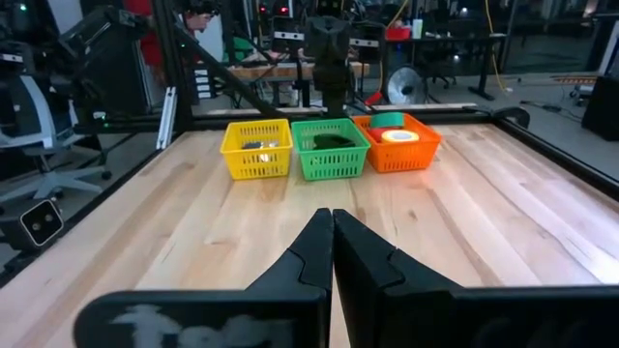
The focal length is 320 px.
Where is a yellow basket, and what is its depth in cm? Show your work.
Position in the image: (254, 163)
Opposite edges: (221, 152), (291, 147)
Size in pixels = √((291 - 221)² + (152 - 147)²) = 70 px
Actual size ≈ 10.7 cm
Distance = focal length × actual size / size in pixels = 320 × 10.7 / 70 = 48.9 cm
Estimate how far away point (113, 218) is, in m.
0.419
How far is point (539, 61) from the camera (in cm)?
426.0
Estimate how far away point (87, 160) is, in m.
2.753
